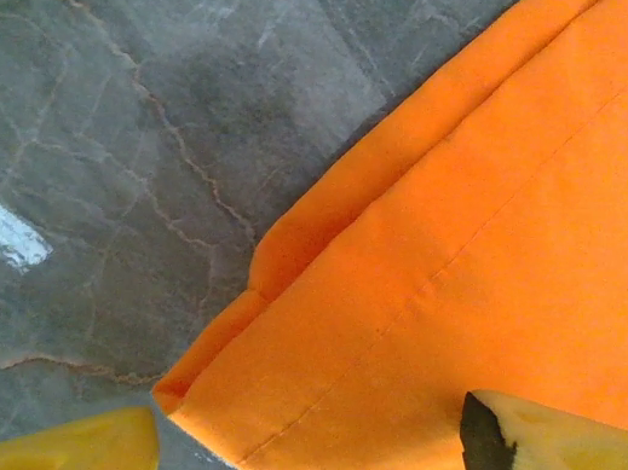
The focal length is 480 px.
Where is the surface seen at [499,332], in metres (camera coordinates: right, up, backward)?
(0.040, -0.021, -0.103)

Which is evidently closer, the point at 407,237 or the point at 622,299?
the point at 407,237

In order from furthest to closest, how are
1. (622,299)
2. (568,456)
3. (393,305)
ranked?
(622,299)
(393,305)
(568,456)

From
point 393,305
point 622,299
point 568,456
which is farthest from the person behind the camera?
point 622,299

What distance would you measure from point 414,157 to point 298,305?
0.038 meters

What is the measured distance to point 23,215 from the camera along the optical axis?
0.296ft

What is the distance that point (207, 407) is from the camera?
0.277ft

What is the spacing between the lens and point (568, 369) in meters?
0.112

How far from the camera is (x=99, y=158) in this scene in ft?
0.297

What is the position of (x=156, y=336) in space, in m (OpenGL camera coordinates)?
(-0.034, -0.022, -0.101)

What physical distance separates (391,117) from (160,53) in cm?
4.6

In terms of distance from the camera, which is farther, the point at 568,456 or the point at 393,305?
the point at 393,305

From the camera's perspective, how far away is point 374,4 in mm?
93

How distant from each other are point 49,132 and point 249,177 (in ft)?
0.126

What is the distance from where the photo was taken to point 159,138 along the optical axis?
91mm

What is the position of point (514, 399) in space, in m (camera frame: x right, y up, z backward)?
(0.037, -0.030, -0.087)

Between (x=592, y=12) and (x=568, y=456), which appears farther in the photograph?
(x=592, y=12)

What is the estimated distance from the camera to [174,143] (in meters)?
0.092

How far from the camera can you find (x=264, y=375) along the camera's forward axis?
0.087 m

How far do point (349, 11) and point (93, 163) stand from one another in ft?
0.188

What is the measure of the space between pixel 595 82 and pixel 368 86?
48 mm

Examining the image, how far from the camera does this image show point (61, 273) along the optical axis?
0.309 feet

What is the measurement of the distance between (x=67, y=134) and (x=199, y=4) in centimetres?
3.5
